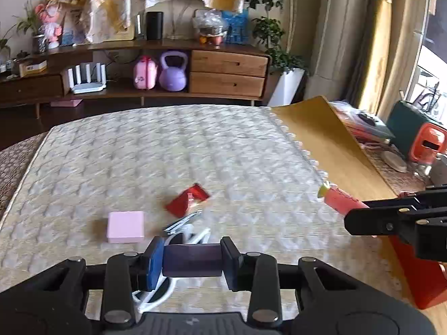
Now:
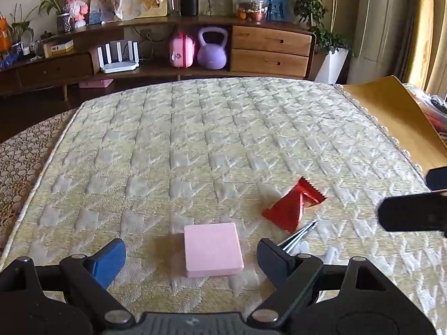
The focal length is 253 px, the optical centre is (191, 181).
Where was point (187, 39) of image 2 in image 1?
[150, 63]
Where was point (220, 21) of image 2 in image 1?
[181, 45]
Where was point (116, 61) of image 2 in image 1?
[85, 81]
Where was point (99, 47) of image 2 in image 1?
[70, 68]
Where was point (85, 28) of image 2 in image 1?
[58, 49]
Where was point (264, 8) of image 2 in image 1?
[223, 33]
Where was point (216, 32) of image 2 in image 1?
[177, 56]
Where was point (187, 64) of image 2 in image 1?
[150, 86]
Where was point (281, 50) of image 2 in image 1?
[238, 72]
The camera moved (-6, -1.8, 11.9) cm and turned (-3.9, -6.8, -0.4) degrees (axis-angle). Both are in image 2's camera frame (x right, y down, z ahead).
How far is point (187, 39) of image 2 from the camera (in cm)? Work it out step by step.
In image 1: (150, 63)
Lens distortion: too large to triangulate
Depth: about 133.2 cm
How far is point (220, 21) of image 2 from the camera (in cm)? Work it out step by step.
In image 1: (181, 45)
Lens distortion: too large to triangulate
Depth: about 126.8 cm
